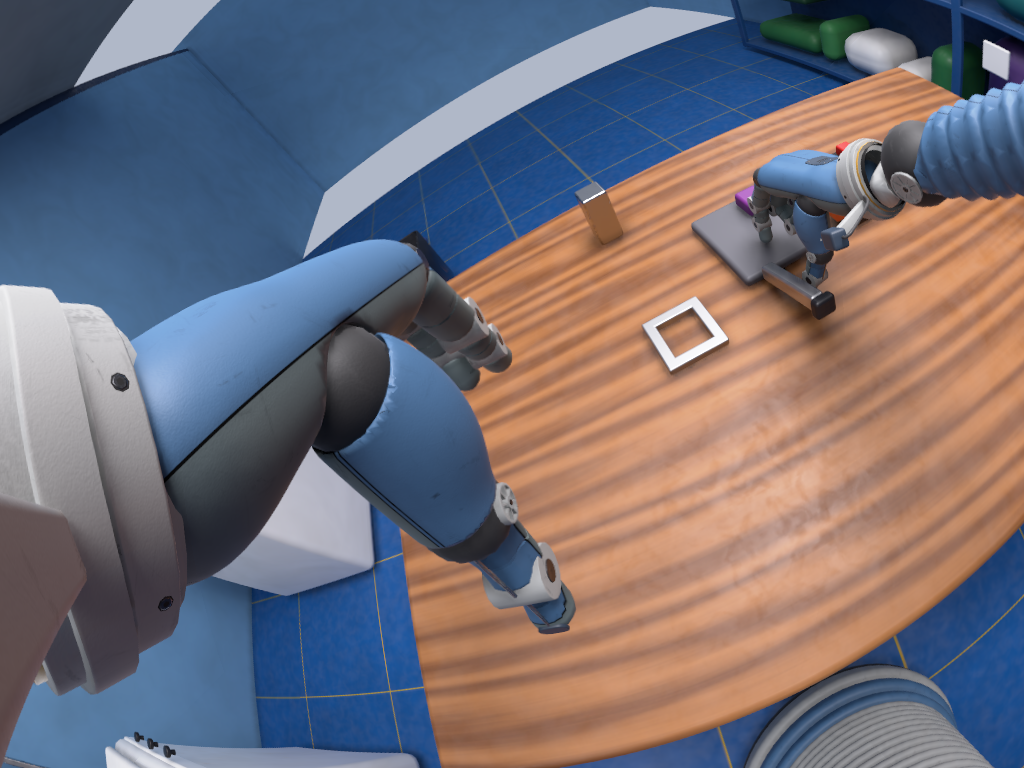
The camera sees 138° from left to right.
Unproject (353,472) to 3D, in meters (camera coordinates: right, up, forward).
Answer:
(-0.047, -0.026, 0.118)

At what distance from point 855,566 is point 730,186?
69.5cm

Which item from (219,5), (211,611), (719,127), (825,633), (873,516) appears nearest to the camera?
(825,633)

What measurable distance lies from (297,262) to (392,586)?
3664 mm

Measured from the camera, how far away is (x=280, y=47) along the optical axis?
11.658ft

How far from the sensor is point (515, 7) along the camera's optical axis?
12.805ft

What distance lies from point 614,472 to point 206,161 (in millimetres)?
4609

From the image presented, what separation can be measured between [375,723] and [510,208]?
277.5cm

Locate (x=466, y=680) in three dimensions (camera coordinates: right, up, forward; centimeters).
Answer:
(-6.2, -40.4, 48.2)

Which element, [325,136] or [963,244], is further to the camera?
[325,136]

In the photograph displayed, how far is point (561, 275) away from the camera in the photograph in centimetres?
78.9

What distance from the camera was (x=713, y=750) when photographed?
0.761 m

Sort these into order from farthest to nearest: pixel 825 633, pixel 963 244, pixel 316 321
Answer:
pixel 963 244 > pixel 825 633 > pixel 316 321

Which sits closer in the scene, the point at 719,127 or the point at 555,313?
the point at 555,313

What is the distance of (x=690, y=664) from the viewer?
37.6 cm

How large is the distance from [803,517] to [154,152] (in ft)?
14.709

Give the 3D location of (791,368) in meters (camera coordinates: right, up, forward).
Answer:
(0.376, 0.021, 0.488)

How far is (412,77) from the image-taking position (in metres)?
4.388

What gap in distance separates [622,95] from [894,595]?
3.501 m

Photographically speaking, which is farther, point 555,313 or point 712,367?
point 555,313

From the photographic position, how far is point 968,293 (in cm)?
36.6

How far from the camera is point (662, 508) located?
0.491 meters

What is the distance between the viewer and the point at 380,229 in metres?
3.346
